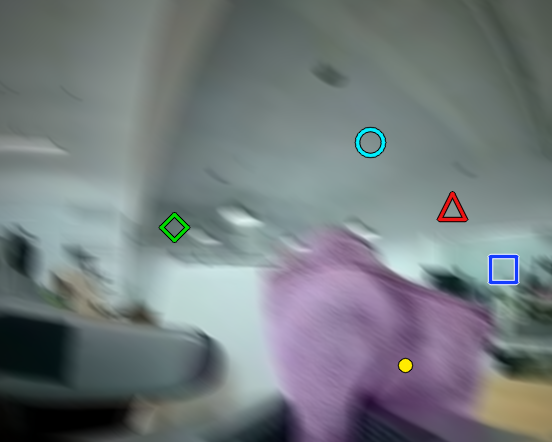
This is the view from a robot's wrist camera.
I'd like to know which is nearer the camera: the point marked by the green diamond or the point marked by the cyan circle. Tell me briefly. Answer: The point marked by the cyan circle is nearer the lens.
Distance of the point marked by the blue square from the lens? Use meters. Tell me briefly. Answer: I'd say 4.7 m.
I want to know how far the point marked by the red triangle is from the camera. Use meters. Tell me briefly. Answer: It's roughly 5.5 m from the lens.
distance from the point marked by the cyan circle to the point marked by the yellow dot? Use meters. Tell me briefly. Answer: Somewhere around 5.2 m.
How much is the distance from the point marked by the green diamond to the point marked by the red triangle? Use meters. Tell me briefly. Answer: 7.5 m or so.
